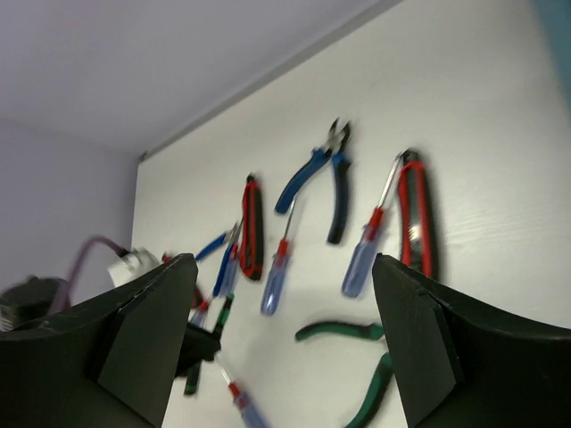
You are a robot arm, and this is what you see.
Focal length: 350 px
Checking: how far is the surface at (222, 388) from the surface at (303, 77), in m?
approx. 0.470 m
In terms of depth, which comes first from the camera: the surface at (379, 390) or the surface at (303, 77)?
the surface at (379, 390)
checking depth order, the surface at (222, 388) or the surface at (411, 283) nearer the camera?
the surface at (411, 283)
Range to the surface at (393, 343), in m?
approx. 0.120 m
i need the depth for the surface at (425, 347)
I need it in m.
approx. 0.093 m
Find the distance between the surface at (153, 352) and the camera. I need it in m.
approx. 0.104 m
